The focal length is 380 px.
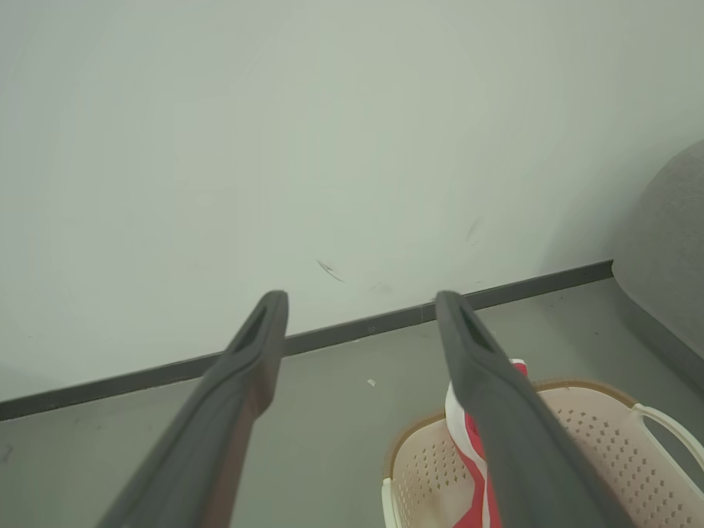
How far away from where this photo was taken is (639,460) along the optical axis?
0.370 metres

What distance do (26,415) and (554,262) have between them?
0.962m

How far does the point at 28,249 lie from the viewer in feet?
1.686

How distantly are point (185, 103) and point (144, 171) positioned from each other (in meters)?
0.104

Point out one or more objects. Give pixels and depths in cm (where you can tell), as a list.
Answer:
- clothing [474, 452]
- basket [599, 444]: 41.5 cm

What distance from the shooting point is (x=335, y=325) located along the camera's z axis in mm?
705

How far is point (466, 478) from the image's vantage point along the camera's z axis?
43.8 centimetres

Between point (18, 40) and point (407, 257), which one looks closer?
point (18, 40)

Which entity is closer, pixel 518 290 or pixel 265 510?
pixel 265 510

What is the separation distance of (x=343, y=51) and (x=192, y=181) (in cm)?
24.7

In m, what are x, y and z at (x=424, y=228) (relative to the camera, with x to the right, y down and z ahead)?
(0.120, -0.059, 0.615)

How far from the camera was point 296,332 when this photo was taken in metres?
0.684

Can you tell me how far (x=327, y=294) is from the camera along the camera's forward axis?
0.664 m

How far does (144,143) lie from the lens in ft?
1.498

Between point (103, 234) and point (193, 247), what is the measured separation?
0.115 metres

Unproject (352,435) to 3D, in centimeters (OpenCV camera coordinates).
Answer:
(0.0, 24.6, 52.7)

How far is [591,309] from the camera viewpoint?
2.264 feet
